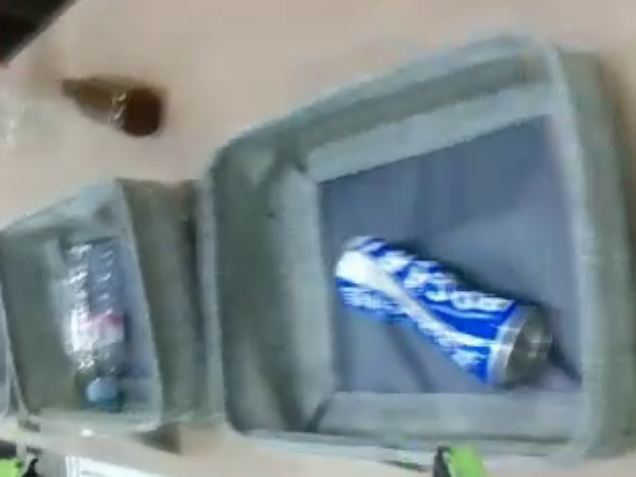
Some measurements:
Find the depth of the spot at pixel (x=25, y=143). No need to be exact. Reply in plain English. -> Looks like 995 millimeters.
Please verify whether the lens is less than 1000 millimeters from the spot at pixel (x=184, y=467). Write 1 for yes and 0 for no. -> 1
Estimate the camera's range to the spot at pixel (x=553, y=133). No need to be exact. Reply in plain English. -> That's 423 millimeters.
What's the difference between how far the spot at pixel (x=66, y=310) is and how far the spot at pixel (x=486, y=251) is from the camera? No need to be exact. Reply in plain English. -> Close to 351 millimeters.
